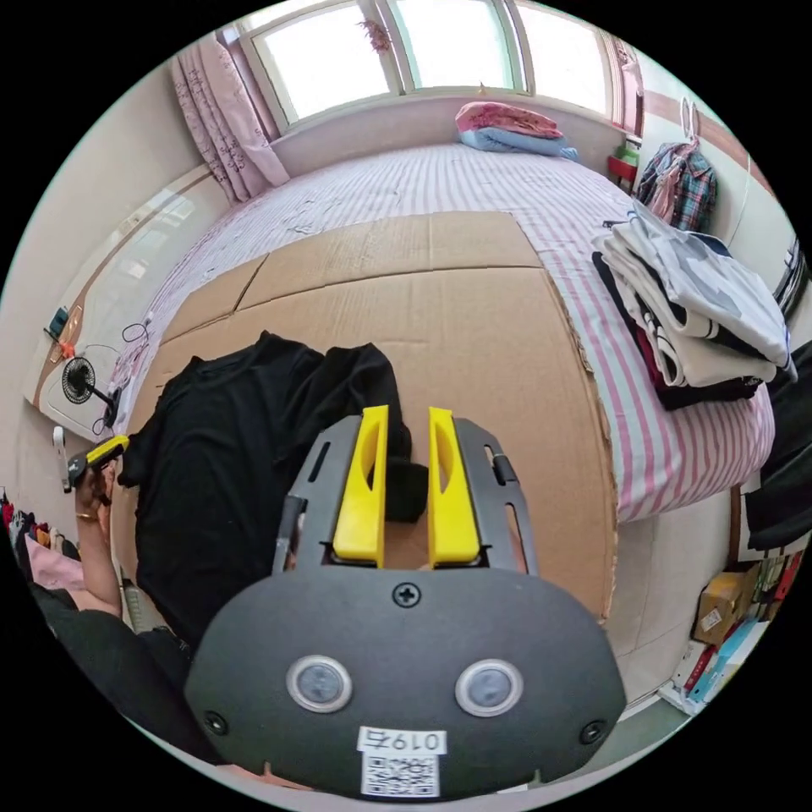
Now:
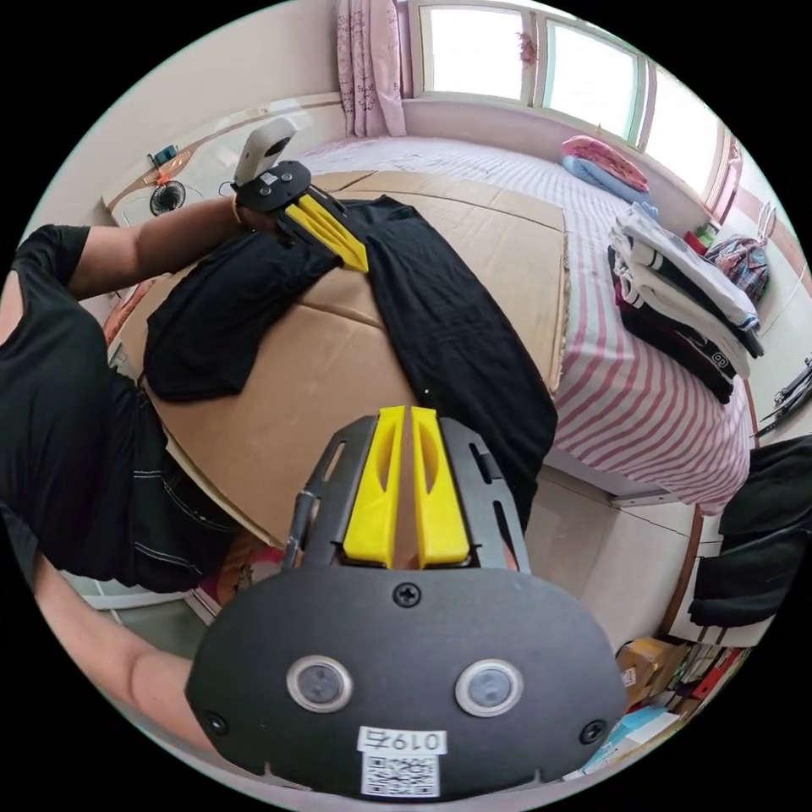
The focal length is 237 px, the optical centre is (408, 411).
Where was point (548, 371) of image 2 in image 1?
[603, 594]
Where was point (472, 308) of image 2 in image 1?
hidden
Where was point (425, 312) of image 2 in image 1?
hidden
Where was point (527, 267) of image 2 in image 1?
[544, 405]
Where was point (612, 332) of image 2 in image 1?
[655, 435]
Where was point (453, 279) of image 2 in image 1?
hidden
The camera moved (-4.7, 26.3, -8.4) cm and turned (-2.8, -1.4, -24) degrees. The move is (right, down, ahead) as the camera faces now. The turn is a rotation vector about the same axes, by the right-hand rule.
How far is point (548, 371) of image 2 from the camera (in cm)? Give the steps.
Match in image 1: (603, 594)
Lens distortion: too large to triangulate
Depth ≈ 22.4 cm
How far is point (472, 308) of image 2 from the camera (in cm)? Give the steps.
Match in image 1: hidden, so can't triangulate
Depth ≈ 25.9 cm
